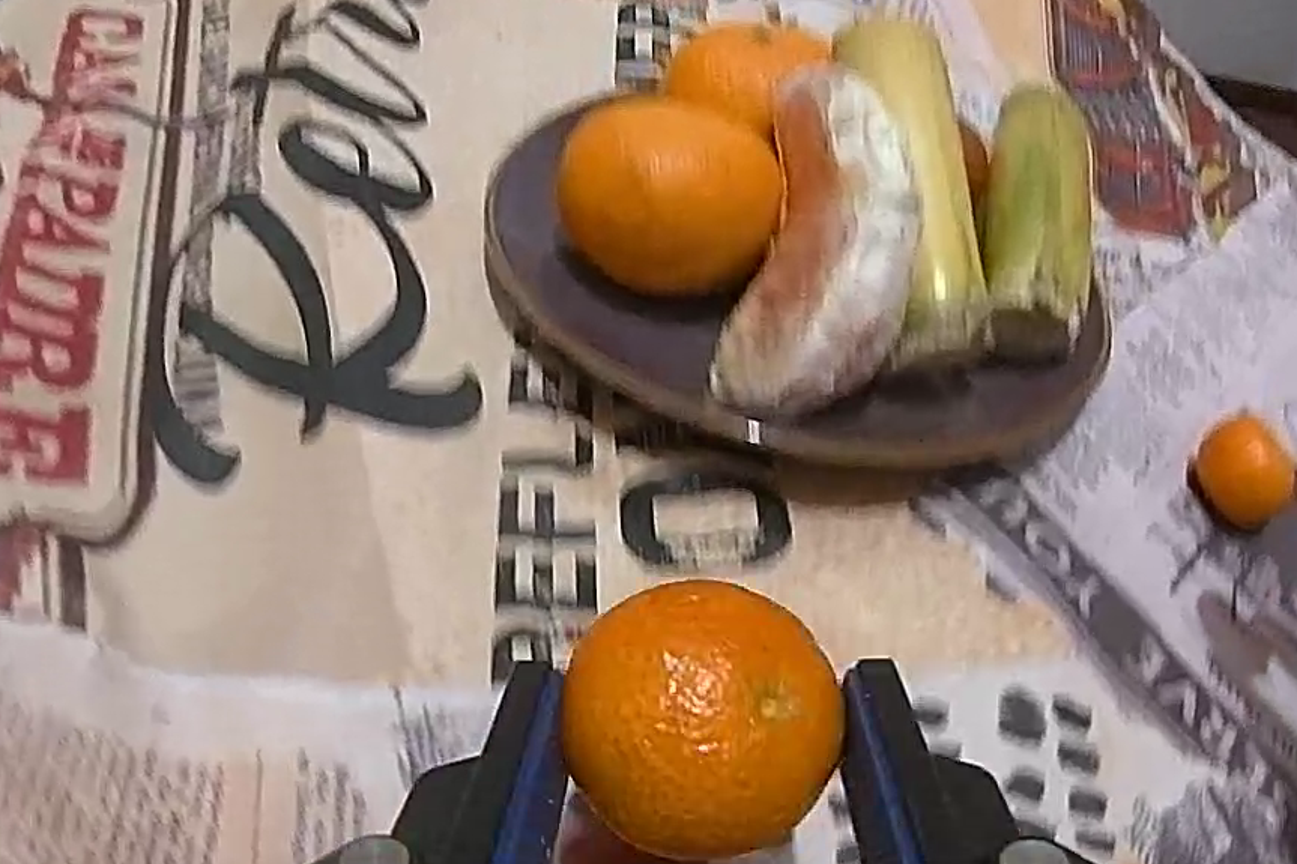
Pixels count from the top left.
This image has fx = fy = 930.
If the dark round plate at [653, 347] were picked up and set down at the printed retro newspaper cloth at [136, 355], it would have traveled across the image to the left.
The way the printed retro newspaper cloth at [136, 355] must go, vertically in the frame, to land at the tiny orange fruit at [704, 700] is down.
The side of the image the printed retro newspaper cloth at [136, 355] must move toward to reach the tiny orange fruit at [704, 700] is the right.
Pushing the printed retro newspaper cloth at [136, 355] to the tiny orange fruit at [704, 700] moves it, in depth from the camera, closer
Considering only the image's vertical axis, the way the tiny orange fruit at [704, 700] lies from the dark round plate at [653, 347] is down.
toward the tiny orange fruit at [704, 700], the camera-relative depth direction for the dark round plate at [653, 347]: closer
